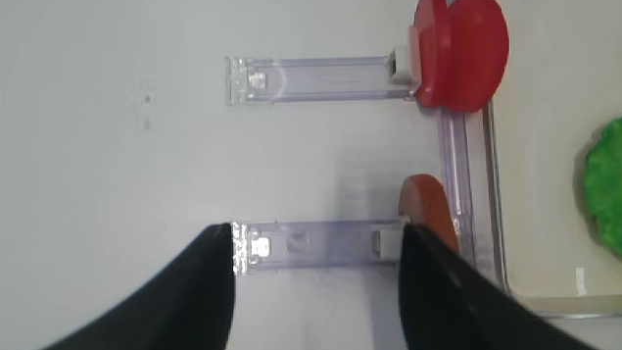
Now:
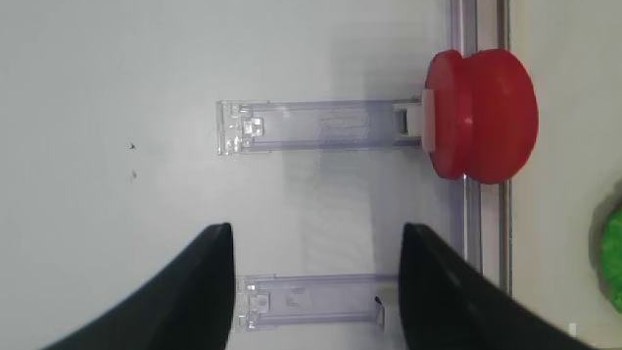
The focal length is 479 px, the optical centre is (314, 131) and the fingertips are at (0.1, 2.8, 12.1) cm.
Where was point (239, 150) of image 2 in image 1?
[245, 101]
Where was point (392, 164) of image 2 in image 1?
[385, 113]
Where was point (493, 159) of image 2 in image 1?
[470, 84]
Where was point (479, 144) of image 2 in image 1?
[458, 71]
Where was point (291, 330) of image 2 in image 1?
[291, 275]
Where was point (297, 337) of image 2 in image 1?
[297, 281]
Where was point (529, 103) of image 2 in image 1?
[500, 29]
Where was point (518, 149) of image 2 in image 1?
[492, 70]
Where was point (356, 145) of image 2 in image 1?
[350, 97]
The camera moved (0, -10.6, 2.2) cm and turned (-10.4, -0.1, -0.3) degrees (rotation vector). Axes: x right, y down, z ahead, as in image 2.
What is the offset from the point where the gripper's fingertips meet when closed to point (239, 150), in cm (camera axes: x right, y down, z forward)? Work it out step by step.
In image 1: (245, 101)
Lens distortion: small
Corrected for the turn = (245, 101) rotated by (10.4, 0.1, 0.3) degrees = (244, 11)
Disparity in y = 11 − 150 = -139 px
Pixels from centre = 11 − 131 = -120 px
Depth = (focal length × move down − pixels from centre × move ahead) ÷ disparity = (479 × (-10.6) − (-120) × 2.2) ÷ (-139) = (-5077.4 − (-264)) ÷ (-139) = -4813.4 ÷ (-139) = 34.6 cm
Right of the camera = (x − centre x) × depth ÷ focal length = (239 − 314) × 34.6 ÷ 479 = -5.4 cm
Down from the camera = (y − centre y) × depth ÷ focal length = (150 − 131) × 34.6 ÷ 479 = 1.4 cm
Offset = (right, down, depth) − fingertips = (-5.4, 1.4, 34.6) − (0.1, 2.8, 12.1) = (-5.5, -1.4, 22.5) cm
If I closed now, would that point be between the fingertips? no
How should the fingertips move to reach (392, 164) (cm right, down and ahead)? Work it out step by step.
In image 1: (385, 113)
Lens distortion: small
Corrected for the turn = (385, 113) rotated by (10.4, 0.1, 0.3) degrees = (388, 25)
Disparity in y = 25 − 164 = -139 px
Pixels from centre = 25 − 131 = -106 px
Depth = (focal length × move down − pixels from centre × move ahead) ÷ disparity = (479 × (-10.6) − (-106) × 2.2) ÷ (-139) = (-5077.4 − (-233.2)) ÷ (-139) = -4844.2 ÷ (-139) = 34.9 cm
Right of the camera = (x − centre x) × depth ÷ focal length = (392 − 314) × 34.9 ÷ 479 = 5.7 cm
Down from the camera = (y − centre y) × depth ÷ focal length = (164 − 131) × 34.9 ÷ 479 = 2.4 cm
Offset = (right, down, depth) − fingertips = (5.7, 2.4, 34.9) − (0.1, 2.8, 12.1) = (5.6, -0.4, 22.8) cm
If I closed now, would that point be between the fingertips? no
